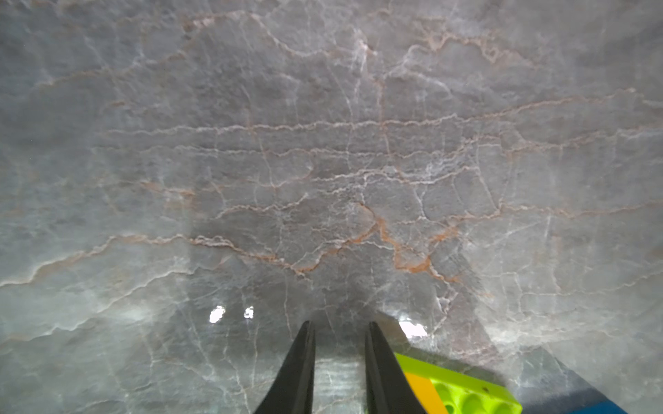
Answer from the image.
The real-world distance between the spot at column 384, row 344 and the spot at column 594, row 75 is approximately 0.129 m.
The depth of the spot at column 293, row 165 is 0.085 m.
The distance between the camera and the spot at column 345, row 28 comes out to 0.081 m.
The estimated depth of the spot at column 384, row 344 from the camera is 0.080 m.
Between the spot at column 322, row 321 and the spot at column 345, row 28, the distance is 0.104 m.
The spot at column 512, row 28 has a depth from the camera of 0.087 m.
